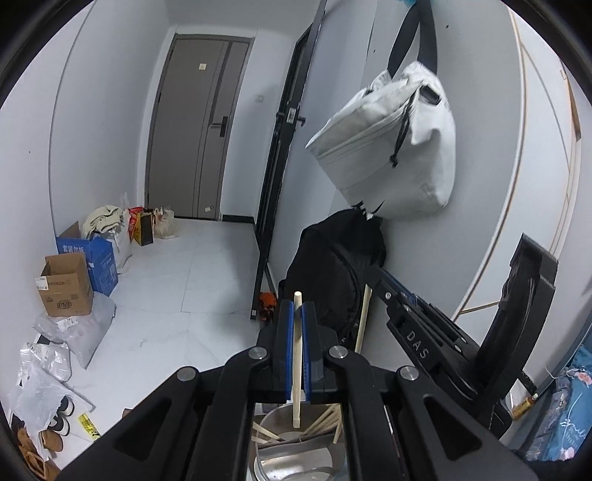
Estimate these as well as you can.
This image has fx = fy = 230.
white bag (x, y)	[392, 155]
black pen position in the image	not in the image
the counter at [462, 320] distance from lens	not in frame
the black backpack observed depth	0.414 meters
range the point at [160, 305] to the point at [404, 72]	1.309 meters
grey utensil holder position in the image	[296, 446]
